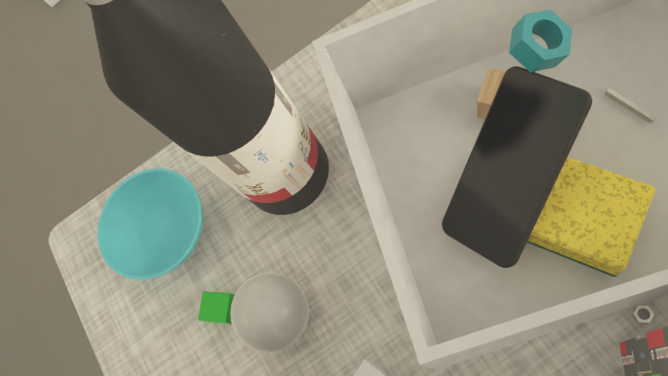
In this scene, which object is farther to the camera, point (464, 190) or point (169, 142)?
point (169, 142)

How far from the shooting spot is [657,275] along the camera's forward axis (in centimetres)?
35.9

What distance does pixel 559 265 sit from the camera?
1.594 ft

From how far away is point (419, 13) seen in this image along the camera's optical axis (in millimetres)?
467

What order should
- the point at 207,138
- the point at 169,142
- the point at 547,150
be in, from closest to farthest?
the point at 207,138 → the point at 547,150 → the point at 169,142

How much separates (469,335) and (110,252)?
1.174 ft

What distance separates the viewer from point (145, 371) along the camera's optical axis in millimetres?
548

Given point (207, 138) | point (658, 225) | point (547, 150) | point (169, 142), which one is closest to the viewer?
point (207, 138)

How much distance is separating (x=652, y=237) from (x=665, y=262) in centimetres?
2.2

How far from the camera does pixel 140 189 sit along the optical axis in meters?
0.589

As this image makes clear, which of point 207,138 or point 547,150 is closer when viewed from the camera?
point 207,138

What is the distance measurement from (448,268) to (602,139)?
0.572 feet

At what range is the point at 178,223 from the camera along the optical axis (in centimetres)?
58.4

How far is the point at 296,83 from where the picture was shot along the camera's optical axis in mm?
606

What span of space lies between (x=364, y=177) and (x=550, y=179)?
139 mm

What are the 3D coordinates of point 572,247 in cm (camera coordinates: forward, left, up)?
(45.6, -18.4, -4.6)

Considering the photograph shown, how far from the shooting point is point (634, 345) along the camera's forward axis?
0.414 metres

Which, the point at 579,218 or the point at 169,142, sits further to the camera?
the point at 169,142

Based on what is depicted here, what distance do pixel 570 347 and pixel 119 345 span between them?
1.326ft

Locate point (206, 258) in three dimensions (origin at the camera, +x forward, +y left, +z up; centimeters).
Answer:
(56.9, 12.3, -6.8)

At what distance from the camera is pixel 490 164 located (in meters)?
0.470

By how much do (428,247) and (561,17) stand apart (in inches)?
9.44

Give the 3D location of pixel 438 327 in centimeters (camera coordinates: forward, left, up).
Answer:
(49.4, -8.8, -11.7)
